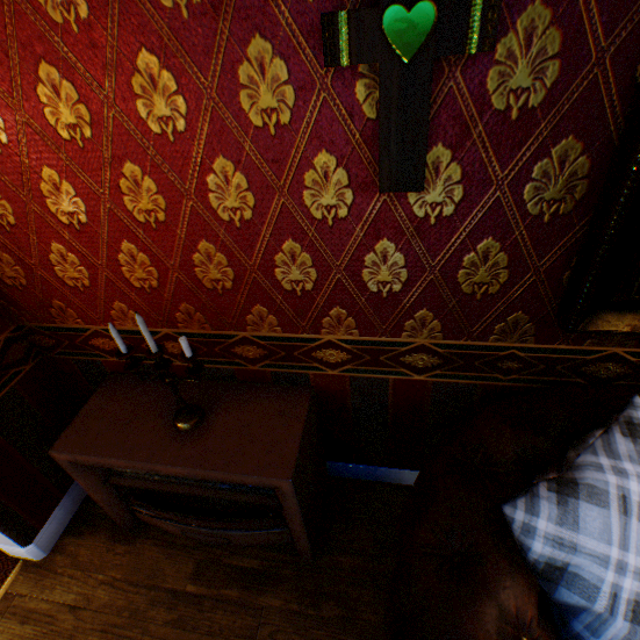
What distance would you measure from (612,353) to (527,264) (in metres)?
0.58

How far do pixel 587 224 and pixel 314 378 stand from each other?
1298mm

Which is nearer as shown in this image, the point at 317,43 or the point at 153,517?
the point at 317,43

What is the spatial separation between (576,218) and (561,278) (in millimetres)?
230

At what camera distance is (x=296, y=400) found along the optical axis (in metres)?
1.89

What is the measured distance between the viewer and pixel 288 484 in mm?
1601

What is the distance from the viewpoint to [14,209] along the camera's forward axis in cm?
153

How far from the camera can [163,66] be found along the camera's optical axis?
1086 millimetres

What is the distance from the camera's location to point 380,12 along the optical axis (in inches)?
35.2

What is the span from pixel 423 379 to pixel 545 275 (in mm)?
707

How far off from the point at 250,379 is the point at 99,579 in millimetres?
1466

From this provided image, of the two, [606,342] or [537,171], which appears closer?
[537,171]

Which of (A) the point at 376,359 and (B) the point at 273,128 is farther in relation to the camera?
(A) the point at 376,359

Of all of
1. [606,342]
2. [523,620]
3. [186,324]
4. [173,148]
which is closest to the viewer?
[523,620]

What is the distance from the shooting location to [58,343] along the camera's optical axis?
209cm

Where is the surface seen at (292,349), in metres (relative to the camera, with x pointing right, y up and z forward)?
(-0.13, -0.14, 1.80)

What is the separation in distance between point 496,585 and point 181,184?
163 centimetres

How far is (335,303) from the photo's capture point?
5.18 ft

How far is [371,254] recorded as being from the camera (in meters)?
1.40

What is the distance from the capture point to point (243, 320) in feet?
5.68

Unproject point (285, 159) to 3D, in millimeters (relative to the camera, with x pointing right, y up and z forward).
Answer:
(-116, 537, 1212)

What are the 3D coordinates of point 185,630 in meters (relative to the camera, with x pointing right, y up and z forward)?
(-0.69, -1.58, 1.98)

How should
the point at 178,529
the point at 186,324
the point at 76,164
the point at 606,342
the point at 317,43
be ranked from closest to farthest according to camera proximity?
1. the point at 317,43
2. the point at 76,164
3. the point at 606,342
4. the point at 186,324
5. the point at 178,529
